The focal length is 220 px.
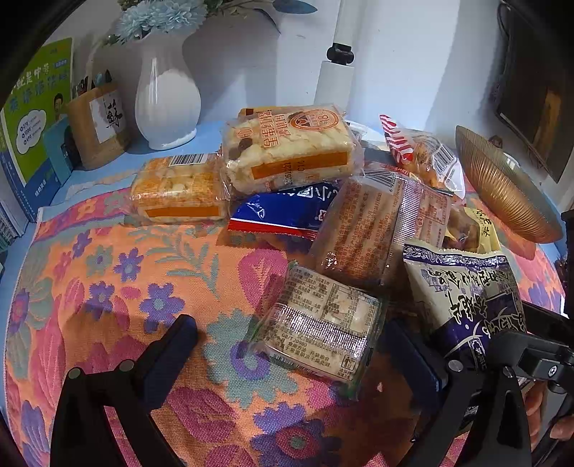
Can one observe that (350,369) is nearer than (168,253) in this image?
Yes

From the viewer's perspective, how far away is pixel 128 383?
0.180ft

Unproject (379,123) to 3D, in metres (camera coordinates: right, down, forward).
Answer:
(0.181, -0.254, 0.351)

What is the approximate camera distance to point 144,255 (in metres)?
0.129

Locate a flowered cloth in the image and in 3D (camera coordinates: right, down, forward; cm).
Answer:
(107, 272), at (-12.5, 1.3, 11.5)

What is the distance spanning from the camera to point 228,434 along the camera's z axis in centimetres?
7.5

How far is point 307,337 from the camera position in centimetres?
9.1

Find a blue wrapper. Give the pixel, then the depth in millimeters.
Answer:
[283, 212], 132 millimeters

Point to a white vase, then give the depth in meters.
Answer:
[167,103], 0.191 meters

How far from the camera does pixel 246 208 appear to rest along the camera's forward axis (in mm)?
130

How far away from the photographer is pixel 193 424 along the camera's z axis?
0.075 m

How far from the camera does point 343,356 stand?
0.088 metres

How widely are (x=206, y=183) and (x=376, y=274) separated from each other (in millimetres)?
116

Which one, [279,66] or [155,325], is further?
[279,66]

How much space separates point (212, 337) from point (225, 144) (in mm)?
112

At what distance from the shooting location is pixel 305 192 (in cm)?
13.2

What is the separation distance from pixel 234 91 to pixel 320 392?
0.385m

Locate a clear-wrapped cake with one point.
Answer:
[319, 334]

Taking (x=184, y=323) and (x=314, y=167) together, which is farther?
(x=314, y=167)

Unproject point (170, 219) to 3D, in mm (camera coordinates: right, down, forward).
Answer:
(-84, -24, 141)

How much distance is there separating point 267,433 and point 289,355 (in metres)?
0.043
